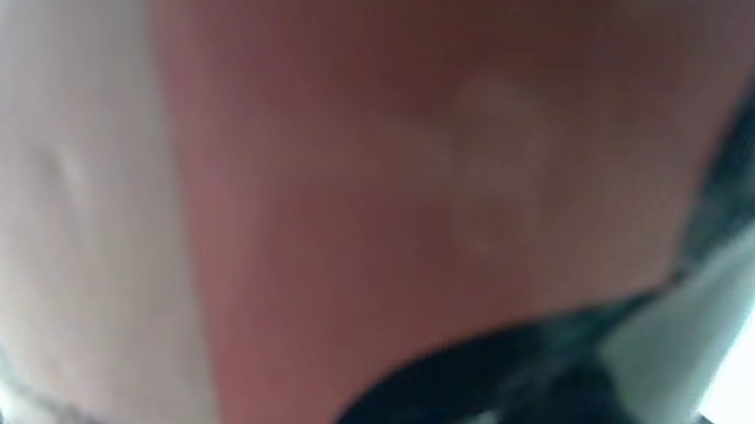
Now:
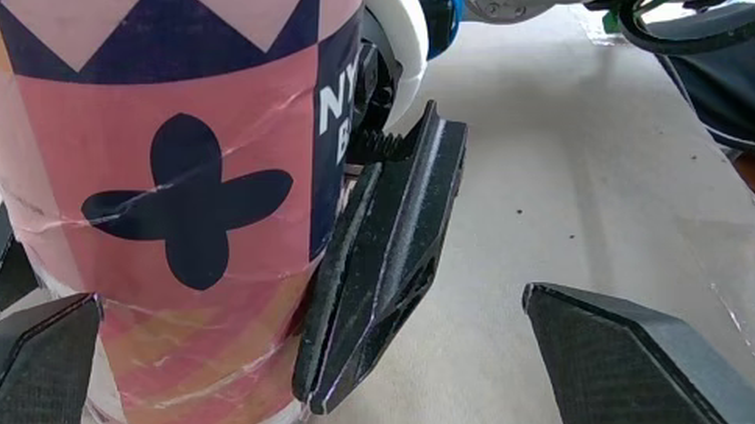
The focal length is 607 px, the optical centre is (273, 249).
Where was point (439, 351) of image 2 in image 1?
out of view
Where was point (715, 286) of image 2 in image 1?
out of view
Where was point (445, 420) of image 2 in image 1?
out of view
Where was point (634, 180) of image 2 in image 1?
out of view
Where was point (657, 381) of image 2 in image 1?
on the gripper
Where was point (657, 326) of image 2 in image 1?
out of view
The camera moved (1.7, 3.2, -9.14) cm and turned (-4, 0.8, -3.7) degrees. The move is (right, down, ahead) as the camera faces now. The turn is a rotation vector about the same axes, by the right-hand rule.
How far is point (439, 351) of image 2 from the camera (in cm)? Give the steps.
In image 1: out of view, so can't triangulate
Depth ≈ 14.7 cm
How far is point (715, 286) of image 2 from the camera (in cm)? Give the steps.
In image 1: out of view, so can't triangulate
Depth ≈ 16.2 cm
